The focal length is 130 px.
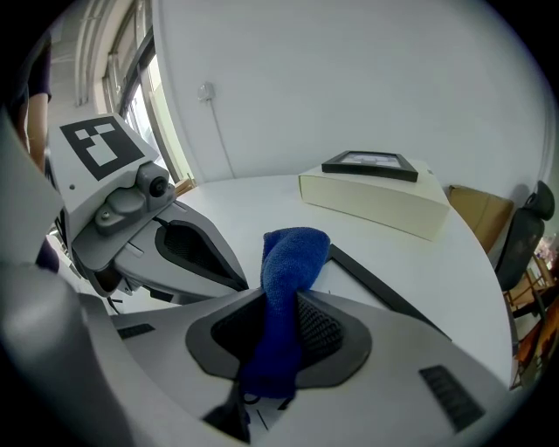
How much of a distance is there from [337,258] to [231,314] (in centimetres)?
11.5

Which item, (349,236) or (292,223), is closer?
(349,236)

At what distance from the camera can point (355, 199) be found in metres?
0.186

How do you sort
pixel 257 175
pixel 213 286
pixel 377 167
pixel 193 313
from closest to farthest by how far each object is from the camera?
pixel 193 313, pixel 213 286, pixel 377 167, pixel 257 175

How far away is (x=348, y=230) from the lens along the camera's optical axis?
17.9 centimetres

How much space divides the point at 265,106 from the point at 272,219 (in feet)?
1.612

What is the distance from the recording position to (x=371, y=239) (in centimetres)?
15.5

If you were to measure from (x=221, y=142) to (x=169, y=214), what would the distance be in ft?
2.245

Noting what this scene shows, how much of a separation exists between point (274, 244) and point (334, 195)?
0.472 ft

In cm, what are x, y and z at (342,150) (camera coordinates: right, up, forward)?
(22.9, 26.5, 42.3)

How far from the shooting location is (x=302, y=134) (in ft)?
1.460

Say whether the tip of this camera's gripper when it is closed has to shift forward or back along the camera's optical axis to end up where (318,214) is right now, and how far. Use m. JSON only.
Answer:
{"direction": "forward", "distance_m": 0.122}

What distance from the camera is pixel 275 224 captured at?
23.0 centimetres

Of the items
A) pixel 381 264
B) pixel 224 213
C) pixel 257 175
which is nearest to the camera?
pixel 381 264

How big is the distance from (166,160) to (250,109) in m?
1.694

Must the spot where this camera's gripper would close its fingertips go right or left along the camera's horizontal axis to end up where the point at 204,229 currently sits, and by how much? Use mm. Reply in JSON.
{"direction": "left", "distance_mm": 69}

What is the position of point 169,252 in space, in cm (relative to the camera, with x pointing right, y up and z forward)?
(-8.2, -2.2, 8.0)

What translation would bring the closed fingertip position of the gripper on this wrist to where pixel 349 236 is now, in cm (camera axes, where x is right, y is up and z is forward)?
(10.3, 3.4, 6.3)

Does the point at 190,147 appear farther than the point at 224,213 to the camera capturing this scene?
Yes

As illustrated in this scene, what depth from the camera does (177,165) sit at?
1452 mm

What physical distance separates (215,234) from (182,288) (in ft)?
0.214

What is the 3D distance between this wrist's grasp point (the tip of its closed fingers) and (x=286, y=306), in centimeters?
2.2

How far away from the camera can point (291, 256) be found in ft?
0.366

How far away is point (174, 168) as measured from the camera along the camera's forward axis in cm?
143.1

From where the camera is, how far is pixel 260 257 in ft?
0.565

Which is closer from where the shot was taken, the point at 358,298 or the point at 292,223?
the point at 358,298

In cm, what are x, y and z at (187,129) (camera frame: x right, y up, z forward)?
(-58.5, 58.8, 62.9)
